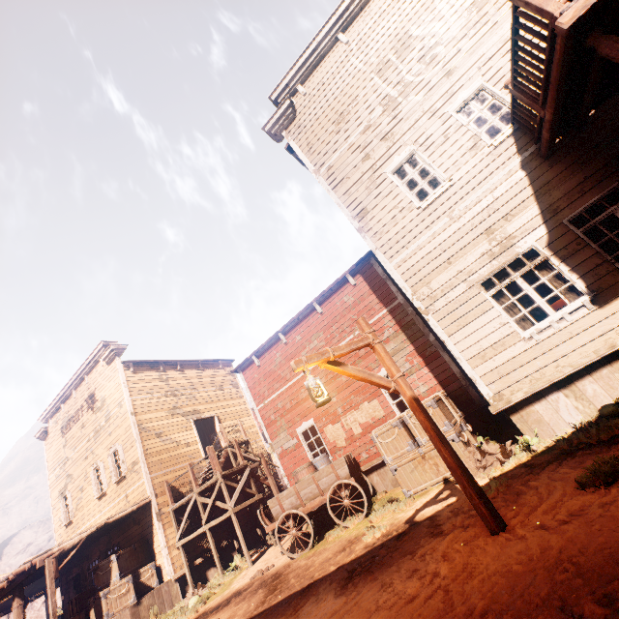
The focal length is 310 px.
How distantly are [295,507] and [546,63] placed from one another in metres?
11.5

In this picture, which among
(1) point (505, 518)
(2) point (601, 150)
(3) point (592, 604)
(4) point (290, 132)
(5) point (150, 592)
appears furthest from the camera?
(5) point (150, 592)

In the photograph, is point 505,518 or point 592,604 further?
point 505,518

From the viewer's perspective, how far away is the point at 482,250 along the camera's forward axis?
7074mm

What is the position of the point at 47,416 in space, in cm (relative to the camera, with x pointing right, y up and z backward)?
(-1705, -697, -2017)

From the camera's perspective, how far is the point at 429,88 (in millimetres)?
8219

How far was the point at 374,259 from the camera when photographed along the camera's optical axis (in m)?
11.6

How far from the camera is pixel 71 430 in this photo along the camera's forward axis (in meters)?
18.6

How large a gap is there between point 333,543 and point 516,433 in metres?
5.39

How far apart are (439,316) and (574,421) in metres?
3.16

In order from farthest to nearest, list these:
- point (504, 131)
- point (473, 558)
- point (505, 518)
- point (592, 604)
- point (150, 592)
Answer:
point (150, 592) > point (504, 131) > point (505, 518) > point (473, 558) > point (592, 604)

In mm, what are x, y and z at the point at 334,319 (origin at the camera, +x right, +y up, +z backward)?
(974, -401, -12219)

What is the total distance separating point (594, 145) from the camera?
6.22 m

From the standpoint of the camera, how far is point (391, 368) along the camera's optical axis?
193 inches

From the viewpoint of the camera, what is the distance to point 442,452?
14.3 feet

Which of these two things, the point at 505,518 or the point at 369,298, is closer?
the point at 505,518

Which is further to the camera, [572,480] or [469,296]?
[469,296]

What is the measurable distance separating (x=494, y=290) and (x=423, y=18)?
7899mm

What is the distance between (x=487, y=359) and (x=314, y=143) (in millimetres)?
8211

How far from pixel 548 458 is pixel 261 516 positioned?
26.5ft

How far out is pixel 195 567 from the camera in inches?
531

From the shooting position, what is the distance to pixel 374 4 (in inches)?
375

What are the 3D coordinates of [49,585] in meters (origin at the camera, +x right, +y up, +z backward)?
(-8.36, -8.89, -9.97)
